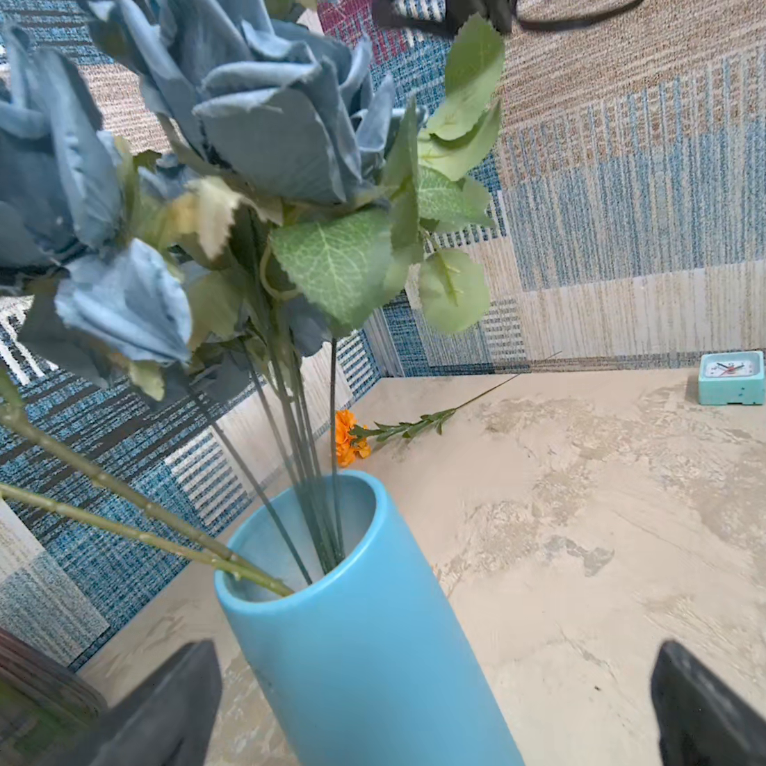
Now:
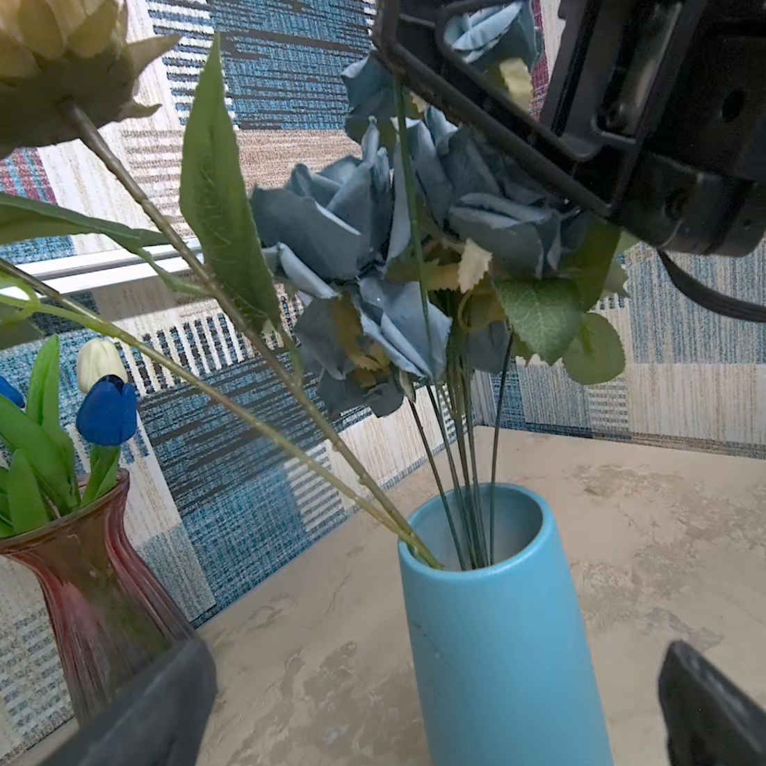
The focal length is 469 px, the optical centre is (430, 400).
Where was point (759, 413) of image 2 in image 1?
[640, 325]
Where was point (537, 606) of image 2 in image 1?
[373, 616]
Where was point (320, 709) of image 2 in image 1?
[227, 718]
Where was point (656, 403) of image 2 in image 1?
[548, 329]
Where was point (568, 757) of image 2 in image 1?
[441, 750]
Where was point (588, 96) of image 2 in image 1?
moved
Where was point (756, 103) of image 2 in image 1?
moved
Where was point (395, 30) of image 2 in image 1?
moved
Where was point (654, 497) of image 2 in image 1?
[551, 424]
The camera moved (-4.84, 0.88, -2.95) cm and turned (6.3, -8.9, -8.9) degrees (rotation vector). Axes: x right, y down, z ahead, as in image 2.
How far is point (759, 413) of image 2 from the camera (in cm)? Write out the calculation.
Same point in image 1: (640, 325)
Lens distortion: small
Corrected for the turn = (640, 325) rotated by (-6.3, 8.9, 8.9) degrees = (738, 415)
Disparity in x = 738 - 759 = -21 px
Pixels from centre = 738 - 430 = 308 px
Depth = (focal length * move right - pixels from centre * move ahead) / disparity = (469 * (-4.84) - 308 * (-2.95)) / (-21) = (-2269.96 - (-908.6)) / (-21) = -1361.36 / (-21) = 64.8 cm
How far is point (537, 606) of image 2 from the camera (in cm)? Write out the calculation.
Same point in image 1: (373, 616)
Lens distortion: small, but non-square pixels can throw off triangulation
Depth by eye ~ 18.2 cm
